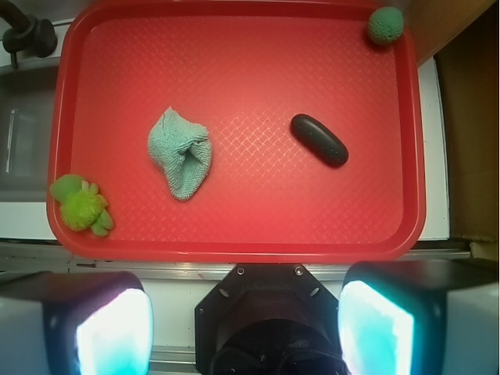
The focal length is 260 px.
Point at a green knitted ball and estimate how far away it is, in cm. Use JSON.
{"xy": [384, 23], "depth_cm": 26.8}
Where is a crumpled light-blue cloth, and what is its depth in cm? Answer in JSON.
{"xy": [181, 152], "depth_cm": 26.6}
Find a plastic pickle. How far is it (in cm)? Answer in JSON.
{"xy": [319, 140], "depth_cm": 27.4}
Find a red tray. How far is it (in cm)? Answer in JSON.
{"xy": [235, 226], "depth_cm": 29.0}
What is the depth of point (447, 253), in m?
0.29
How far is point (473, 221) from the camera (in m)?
0.26
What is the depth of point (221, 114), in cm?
29.8
